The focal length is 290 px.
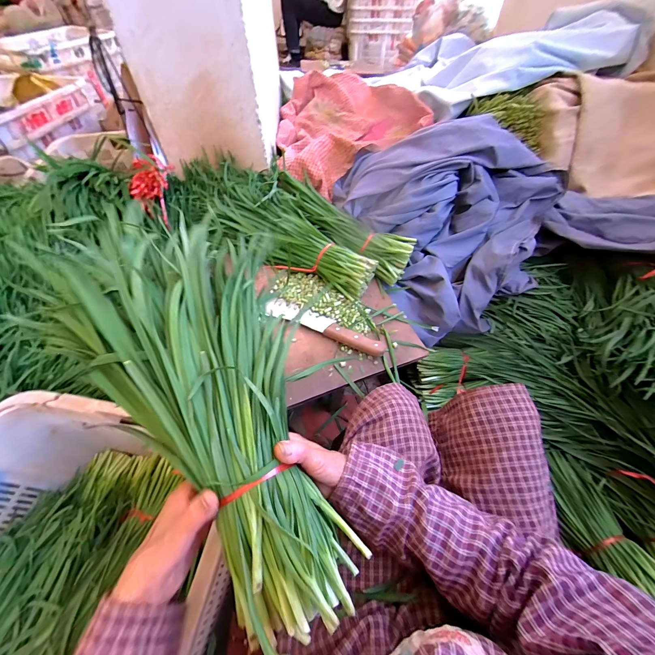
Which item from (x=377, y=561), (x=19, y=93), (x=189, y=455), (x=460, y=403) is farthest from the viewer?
(x=19, y=93)

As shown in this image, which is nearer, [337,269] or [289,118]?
[337,269]

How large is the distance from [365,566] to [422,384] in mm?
483

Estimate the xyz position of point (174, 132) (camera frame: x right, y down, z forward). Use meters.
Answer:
(-0.374, -0.476, 0.714)

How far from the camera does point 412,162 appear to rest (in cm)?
68.7

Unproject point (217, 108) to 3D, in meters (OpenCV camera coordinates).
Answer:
(-0.252, -0.502, 0.671)

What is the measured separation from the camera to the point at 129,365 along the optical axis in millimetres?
279

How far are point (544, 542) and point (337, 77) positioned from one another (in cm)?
145.0

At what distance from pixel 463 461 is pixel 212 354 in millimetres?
394

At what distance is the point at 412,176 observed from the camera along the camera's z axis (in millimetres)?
679

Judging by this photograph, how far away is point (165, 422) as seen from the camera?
274 mm

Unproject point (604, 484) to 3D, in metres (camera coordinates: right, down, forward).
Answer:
(0.586, 0.332, 0.620)

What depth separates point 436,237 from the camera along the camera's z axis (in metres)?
0.724

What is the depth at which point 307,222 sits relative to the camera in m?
0.689

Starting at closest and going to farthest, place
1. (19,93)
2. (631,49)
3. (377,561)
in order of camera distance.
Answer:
1. (377,561)
2. (631,49)
3. (19,93)

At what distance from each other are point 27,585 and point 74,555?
0.204 ft

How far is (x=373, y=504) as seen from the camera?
31.6 centimetres

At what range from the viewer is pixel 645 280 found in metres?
0.684

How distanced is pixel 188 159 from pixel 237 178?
0.437 ft

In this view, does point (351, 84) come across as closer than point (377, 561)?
No

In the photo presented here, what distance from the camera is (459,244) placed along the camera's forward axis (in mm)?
694

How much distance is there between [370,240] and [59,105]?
1.547 meters

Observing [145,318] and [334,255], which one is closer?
[145,318]
